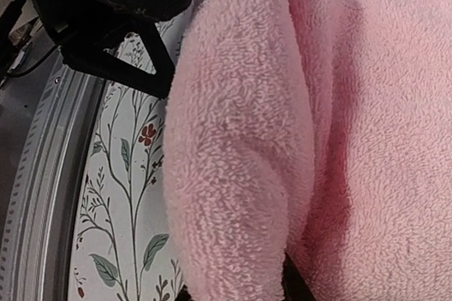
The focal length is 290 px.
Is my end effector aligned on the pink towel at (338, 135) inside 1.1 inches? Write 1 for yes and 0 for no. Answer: 0
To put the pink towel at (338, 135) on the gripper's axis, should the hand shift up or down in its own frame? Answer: up
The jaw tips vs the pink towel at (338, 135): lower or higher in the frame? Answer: lower
